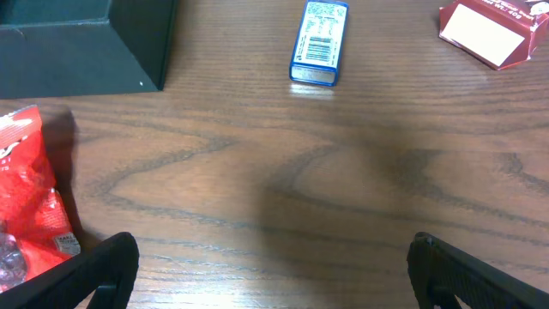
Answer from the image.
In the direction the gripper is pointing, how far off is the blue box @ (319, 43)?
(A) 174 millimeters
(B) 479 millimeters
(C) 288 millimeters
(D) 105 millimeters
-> A
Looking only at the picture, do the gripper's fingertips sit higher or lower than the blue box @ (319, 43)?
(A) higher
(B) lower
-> B
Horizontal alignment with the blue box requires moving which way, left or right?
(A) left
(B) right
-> B
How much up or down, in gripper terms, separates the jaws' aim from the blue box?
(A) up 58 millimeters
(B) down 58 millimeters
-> A
